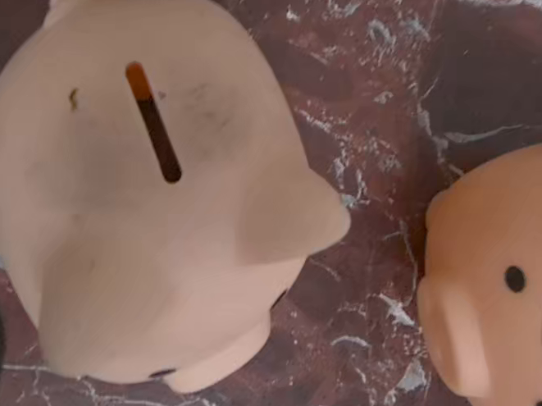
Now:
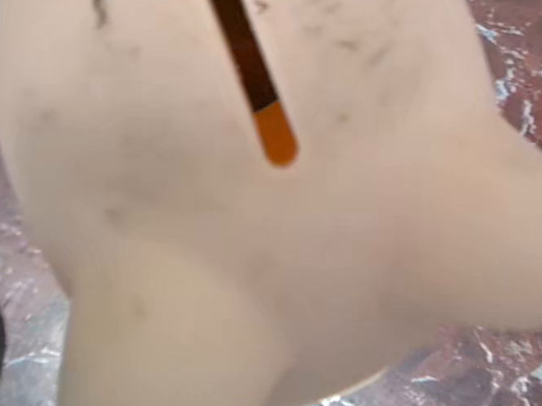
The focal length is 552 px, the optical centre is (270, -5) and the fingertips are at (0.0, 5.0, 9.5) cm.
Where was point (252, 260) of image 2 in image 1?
[157, 236]
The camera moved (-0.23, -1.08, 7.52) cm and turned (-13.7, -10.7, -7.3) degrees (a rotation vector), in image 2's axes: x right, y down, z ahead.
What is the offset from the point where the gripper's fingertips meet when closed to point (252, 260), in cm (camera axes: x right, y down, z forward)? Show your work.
Same point in image 1: (157, 236)
Lens distortion: small
Corrected for the turn = (157, 236) rotated by (13.7, 10.7, 7.3) degrees = (247, 79)
Shift in y = 79 - 260 = -181 px
Pixels from centre = 79 - (-5) = 84 px
Depth = (focal length * move down - pixels from centre * move ahead) / shift = (552 * (-1.08) - 84 * 7.52) / (-181) = (-596.16 - 631.68) / (-181) = -1227.84 / (-181) = 6.8 cm
Right of the camera: about -0.2 cm
Down from the camera: about 3.0 cm
From the fingertips = (right, down, depth) - fingertips = (-0.2, 3.0, 6.8) - (0.0, 5.0, 9.5) = (-0.2, -2.0, -2.7) cm
Is that point where the fingertips would close? no
